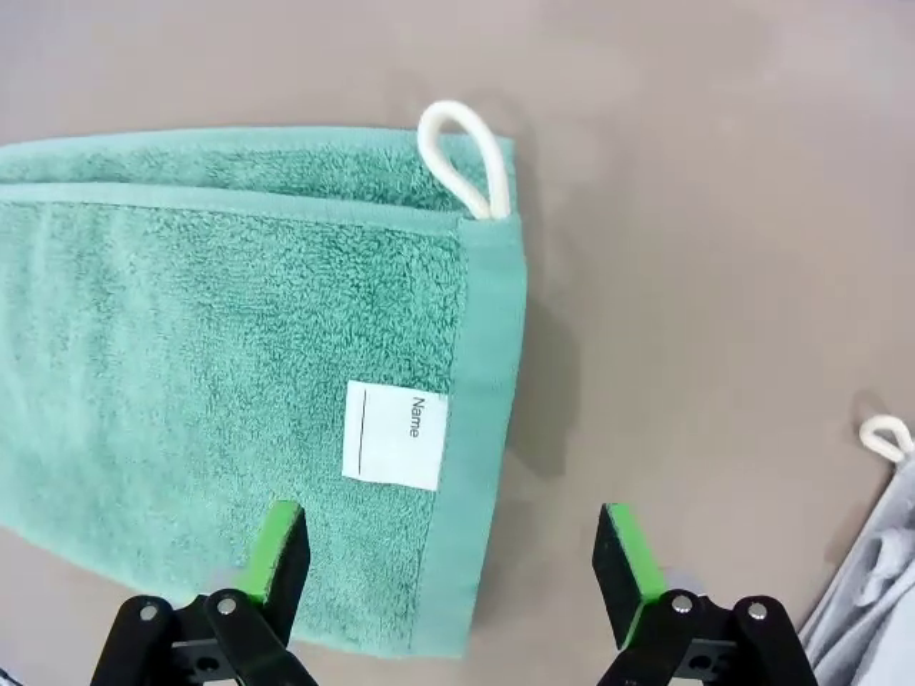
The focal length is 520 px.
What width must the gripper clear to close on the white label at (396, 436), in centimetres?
Around 3.2 centimetres.
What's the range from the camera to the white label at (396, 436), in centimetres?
Around 15.9 centimetres.
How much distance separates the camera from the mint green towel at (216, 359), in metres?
Around 0.160 metres.
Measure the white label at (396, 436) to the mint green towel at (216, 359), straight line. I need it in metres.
Around 0.066 metres.
